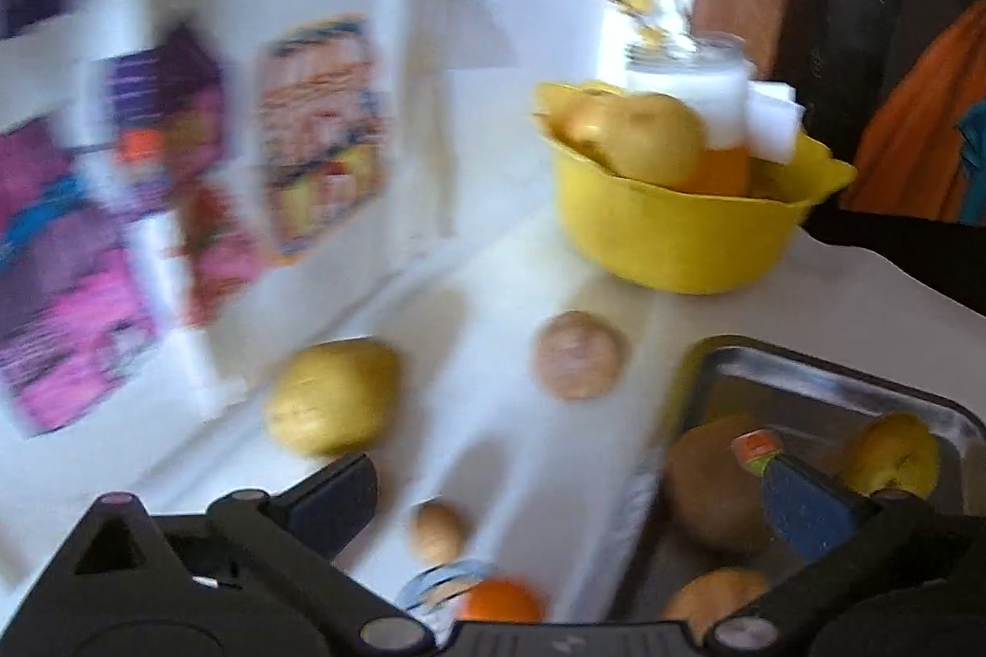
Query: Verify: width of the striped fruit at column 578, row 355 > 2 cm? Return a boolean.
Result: true
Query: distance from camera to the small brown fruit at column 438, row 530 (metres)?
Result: 0.229 m
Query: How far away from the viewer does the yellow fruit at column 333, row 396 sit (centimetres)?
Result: 24.5 cm
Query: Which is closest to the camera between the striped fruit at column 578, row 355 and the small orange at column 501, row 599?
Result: the small orange
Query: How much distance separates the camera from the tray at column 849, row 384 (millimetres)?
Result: 334 mm
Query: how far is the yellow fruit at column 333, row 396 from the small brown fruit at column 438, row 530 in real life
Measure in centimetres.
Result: 7.3 cm
